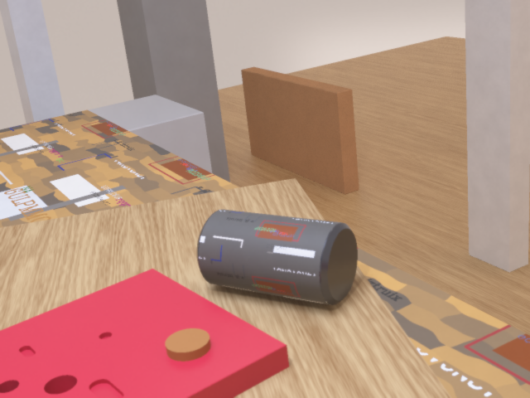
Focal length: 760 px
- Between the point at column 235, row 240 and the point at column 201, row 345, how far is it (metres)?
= 0.115
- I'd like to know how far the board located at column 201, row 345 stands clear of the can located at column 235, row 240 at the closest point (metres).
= 0.019
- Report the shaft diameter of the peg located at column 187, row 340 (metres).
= 0.032
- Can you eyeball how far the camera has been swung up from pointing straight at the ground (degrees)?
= 69
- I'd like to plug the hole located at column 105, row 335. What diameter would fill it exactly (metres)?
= 0.010
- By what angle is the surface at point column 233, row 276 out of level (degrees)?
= 75
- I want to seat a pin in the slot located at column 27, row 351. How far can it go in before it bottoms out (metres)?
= 0.004
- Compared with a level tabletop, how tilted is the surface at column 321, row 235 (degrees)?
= 23
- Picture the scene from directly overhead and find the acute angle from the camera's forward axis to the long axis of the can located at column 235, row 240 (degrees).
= 58
